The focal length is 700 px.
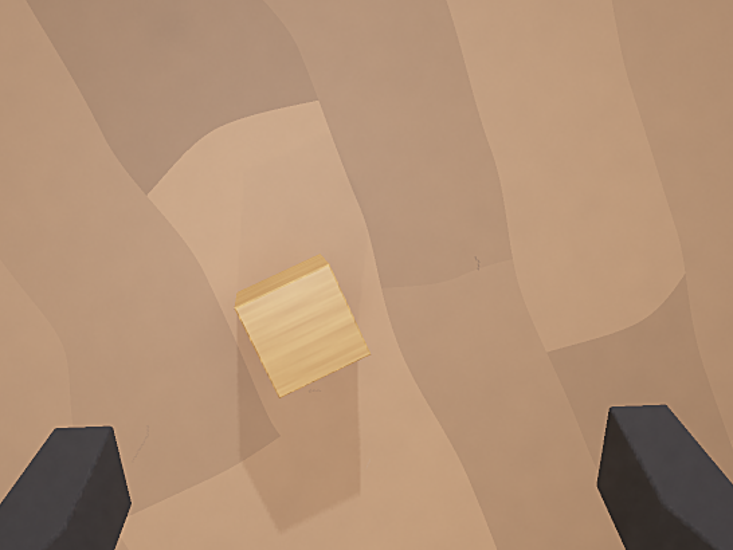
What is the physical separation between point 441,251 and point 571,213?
0.122 ft

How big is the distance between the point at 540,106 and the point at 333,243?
0.065m

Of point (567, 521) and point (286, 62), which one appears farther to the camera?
point (567, 521)

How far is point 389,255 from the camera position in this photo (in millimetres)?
183

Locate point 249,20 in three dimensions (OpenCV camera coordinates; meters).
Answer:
(-0.028, -0.061, 0.170)

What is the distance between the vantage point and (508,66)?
18.1cm

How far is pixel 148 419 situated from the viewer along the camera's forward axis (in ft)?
0.586

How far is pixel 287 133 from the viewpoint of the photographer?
0.573 ft

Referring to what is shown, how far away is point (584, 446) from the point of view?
199mm

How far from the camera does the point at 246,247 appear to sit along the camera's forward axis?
0.580ft

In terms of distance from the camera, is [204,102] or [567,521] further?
[567,521]

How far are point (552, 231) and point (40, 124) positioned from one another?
131 mm

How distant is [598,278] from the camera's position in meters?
0.193

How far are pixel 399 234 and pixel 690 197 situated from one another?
8.3cm

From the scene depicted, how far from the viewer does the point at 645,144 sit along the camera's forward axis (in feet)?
0.622

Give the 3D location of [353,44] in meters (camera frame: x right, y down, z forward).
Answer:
(-0.003, -0.057, 0.174)
